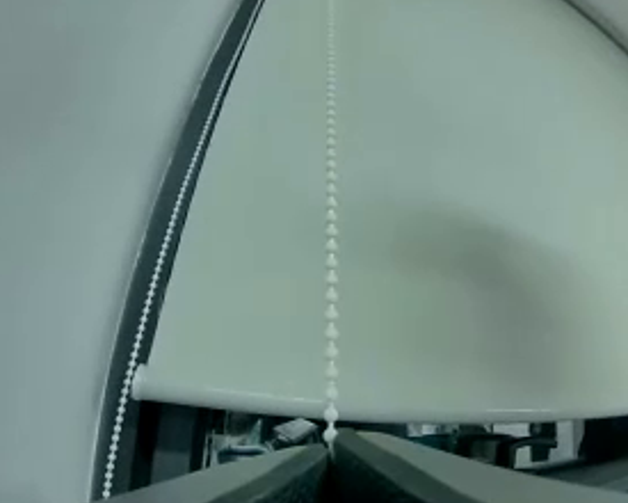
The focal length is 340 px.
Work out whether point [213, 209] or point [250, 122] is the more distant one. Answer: point [250, 122]
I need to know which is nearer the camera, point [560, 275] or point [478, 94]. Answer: point [560, 275]
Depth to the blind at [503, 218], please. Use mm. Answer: 337
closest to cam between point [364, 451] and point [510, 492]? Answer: point [510, 492]
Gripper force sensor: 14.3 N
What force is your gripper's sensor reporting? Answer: My gripper's force sensor reads 14.3 N.
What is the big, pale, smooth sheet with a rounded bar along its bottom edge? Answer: It is a roller blind.
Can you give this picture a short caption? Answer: A robot gripper's view of a window covering and its hanging cord.
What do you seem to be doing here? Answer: I seem to be gripping the cord of a window covering, probably to raise or lower it.
